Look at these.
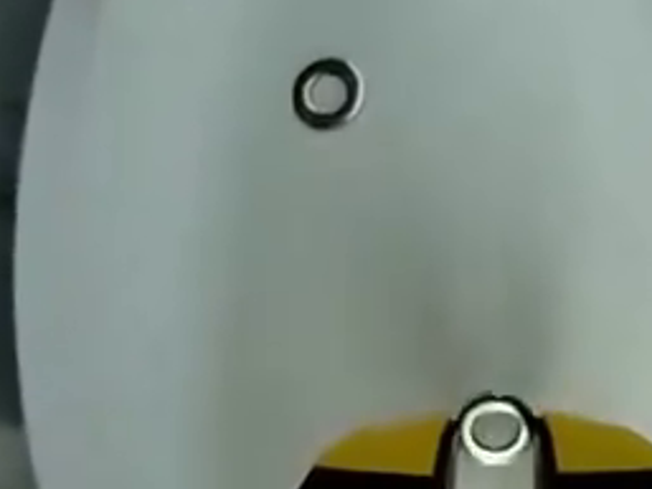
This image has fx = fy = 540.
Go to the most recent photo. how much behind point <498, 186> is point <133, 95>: Around 2.5 cm, I think.
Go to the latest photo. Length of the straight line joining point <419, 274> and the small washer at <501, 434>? Estimated: 4.5 cm.
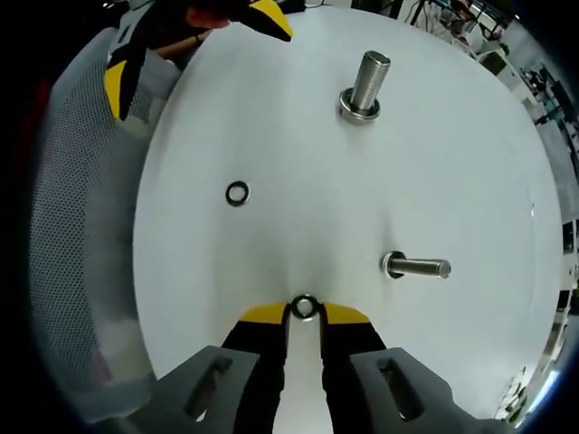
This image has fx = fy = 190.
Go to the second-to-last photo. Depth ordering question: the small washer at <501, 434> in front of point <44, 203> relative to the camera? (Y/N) Y
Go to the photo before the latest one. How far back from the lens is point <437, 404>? Somewhere near 13.3 cm.
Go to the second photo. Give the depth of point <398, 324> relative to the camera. Close to 11.9 cm.
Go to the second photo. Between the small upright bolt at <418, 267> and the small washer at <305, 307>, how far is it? 7.7 cm
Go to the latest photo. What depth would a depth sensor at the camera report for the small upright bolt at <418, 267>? The small upright bolt at <418, 267> sits about 8.8 cm away.
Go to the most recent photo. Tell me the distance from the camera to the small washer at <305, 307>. It's about 12.2 cm away.
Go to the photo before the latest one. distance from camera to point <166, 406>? Estimated at 15.2 cm.
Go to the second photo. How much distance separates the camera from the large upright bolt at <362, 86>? 10.9 cm or so.
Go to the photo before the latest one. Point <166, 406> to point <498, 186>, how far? Estimated: 11.4 cm.
